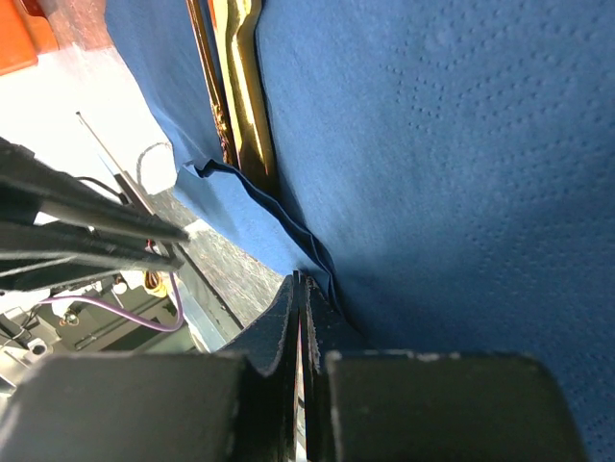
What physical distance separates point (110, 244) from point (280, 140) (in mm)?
81

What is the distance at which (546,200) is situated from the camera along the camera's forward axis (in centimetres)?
5.7

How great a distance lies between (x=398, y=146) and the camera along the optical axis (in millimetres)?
76

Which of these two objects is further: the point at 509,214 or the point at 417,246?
the point at 417,246

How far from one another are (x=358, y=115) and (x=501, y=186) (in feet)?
0.109

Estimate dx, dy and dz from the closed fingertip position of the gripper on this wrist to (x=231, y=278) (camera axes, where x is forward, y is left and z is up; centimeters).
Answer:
(12.9, 5.3, -1.4)

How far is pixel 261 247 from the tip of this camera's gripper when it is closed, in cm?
2.2

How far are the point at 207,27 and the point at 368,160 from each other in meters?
0.066

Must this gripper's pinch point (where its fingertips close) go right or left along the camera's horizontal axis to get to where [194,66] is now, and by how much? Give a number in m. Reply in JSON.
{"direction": "left", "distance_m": 0.038}

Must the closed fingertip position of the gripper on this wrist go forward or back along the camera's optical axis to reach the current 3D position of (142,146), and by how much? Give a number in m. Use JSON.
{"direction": "forward", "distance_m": 0.157}

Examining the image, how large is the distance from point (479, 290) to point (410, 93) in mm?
42

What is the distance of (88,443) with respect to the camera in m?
0.029

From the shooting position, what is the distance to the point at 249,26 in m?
0.092

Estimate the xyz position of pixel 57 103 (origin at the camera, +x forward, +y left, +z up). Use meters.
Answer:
(0.662, 0.443, 0.228)

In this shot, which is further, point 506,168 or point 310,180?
point 310,180

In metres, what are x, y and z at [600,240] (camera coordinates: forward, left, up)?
(0.053, -0.042, -0.001)

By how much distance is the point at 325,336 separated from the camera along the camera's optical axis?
0.284 feet

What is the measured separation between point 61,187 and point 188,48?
0.222ft

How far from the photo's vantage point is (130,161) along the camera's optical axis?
41.1 centimetres

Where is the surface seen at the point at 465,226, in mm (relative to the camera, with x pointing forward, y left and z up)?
(72, -31, 1)

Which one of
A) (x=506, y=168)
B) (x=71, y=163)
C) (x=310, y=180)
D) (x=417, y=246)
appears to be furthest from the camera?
(x=71, y=163)

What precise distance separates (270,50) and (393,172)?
4.5 centimetres

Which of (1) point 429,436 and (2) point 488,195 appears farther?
(2) point 488,195

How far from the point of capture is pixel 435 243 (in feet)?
0.266

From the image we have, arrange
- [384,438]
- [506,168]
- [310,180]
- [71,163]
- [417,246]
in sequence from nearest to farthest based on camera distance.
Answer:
[384,438]
[506,168]
[417,246]
[310,180]
[71,163]

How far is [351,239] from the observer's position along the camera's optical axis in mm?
107

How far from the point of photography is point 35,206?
0.133 meters
